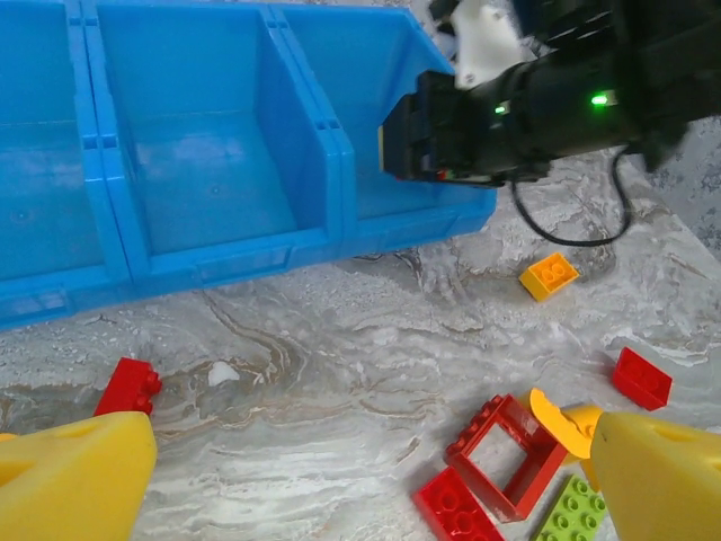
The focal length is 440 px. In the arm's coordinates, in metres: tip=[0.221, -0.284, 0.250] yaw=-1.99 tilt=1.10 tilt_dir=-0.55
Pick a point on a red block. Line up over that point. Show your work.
Red block: at (639, 380)
Going straight down, the gripper lands at: (278, 540)
Gap right in the picture ≈ 0.292 m
Gap up in the picture ≈ 0.124 m
Picture right, in the arm's axes = (cos(yaw), sin(yaw)) = (cos(-1.99), sin(-1.99)) = (-0.407, -0.913)
Picture up, in the arm's axes = (-sin(yaw), cos(yaw)) = (0.913, -0.407)
Move = gap right × picture right + gap up × picture up = 0.292 × (-0.407, -0.913) + 0.124 × (0.913, -0.407) = (-0.006, -0.317) m
Goal = tip + move = (0.221, -0.284) + (-0.006, -0.317) = (0.215, -0.601) m
Length of the move = √((-0.006)² + (-0.317)²) = 0.317 m
Lined up to begin with (within 0.02 m)? 0.317 ≥ 0.02, so no
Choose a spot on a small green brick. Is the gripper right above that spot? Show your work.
Small green brick: at (575, 519)
Going straight down, the gripper lands at: (278, 540)
Gap right in the picture ≈ 0.208 m
Gap up in the picture ≈ 0.018 m
Picture right, in the arm's axes = (cos(yaw), sin(yaw)) = (cos(-1.99), sin(-1.99)) = (-0.407, -0.913)
Picture up, in the arm's axes = (-sin(yaw), cos(yaw)) = (0.913, -0.407)
Move = gap right × picture right + gap up × picture up = 0.208 × (-0.407, -0.913) + 0.018 × (0.913, -0.407) = (-0.068, -0.197) m
Goal = tip + move = (0.221, -0.284) + (-0.068, -0.197) = (0.153, -0.481) m
Length of the move = √((-0.068)² + (-0.197)²) = 0.208 m
Lined up (within 0.02 m)? 0.208 ≥ 0.02, so no
